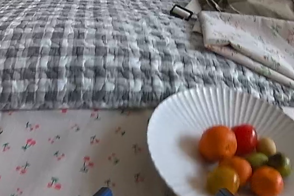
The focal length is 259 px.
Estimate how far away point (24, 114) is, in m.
0.29
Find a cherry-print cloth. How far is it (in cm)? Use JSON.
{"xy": [12, 158], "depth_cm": 24.9}
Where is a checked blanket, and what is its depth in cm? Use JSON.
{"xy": [46, 55], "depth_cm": 31.1}
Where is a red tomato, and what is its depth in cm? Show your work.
Position in the image: (245, 137)
Endpoints: (243, 123), (247, 153)
Size in the image = sqrt((247 - 243)**2 + (153 - 123)**2) = 30 px
True size ~ 3.5 cm
Distance from the camera = focal length * true size / size in the image = 259 * 3.5 / 30 = 30.2 cm
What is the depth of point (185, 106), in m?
0.32
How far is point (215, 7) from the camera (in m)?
0.61
